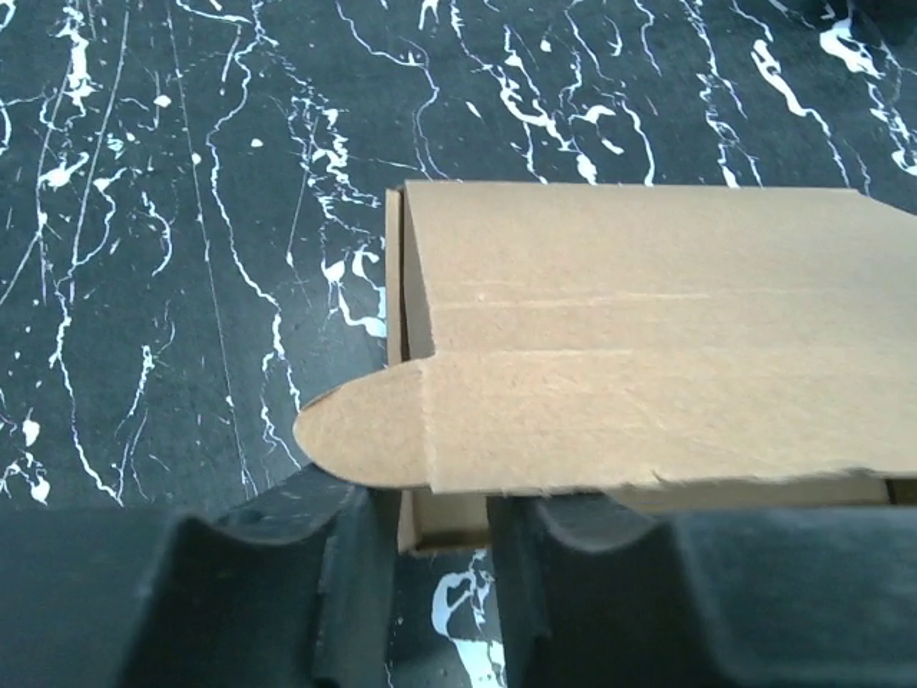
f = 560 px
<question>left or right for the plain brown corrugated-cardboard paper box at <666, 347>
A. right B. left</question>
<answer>A</answer>
